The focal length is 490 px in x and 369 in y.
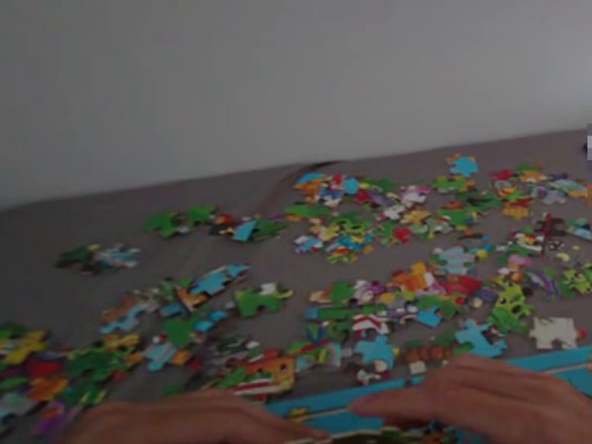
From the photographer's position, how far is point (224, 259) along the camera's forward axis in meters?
0.414

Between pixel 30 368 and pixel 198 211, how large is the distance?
0.557 feet

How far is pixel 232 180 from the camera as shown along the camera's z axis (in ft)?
1.661

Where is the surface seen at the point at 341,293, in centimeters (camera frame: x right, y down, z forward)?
(3.3, 6.8, 36.9)

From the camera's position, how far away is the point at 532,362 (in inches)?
11.47

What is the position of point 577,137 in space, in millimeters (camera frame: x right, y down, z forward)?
(299, -124, 470)

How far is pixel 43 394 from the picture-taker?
0.362m

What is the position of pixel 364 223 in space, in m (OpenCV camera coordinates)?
(0.057, 0.002, 0.424)

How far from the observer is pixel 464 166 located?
0.460 metres

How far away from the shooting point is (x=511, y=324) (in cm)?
31.6

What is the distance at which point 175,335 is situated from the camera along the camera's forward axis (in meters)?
0.367

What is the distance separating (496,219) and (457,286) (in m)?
0.093

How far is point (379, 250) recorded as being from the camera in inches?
15.58

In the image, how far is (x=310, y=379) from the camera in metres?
0.326

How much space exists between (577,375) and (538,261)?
0.114m

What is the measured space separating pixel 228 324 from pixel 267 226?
0.109 meters
